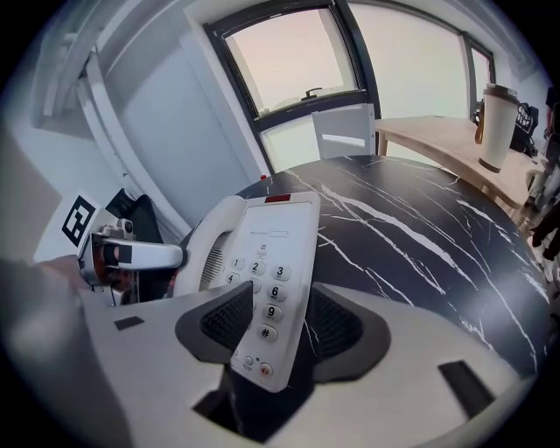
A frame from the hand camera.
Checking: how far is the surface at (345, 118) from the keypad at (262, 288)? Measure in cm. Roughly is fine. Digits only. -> 55
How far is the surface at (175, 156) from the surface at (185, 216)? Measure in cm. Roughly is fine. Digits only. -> 48
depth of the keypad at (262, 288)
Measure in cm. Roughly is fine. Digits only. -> 12
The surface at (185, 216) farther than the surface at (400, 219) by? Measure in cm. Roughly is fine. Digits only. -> 79
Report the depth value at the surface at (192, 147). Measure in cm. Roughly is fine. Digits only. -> 65
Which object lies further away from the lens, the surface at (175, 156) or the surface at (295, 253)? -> surface at (175, 156)
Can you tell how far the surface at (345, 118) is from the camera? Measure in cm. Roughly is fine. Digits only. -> 37
